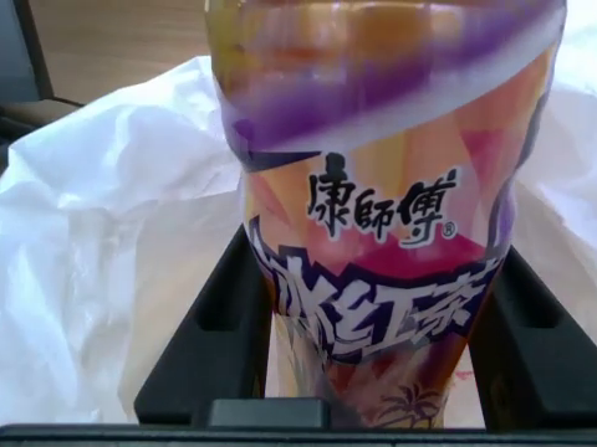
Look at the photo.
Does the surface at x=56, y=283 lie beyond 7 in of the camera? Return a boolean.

false

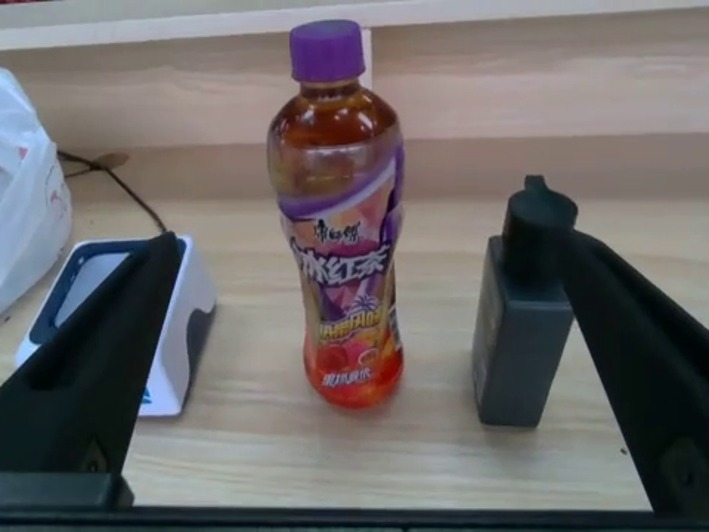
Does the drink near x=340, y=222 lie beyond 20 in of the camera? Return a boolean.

false

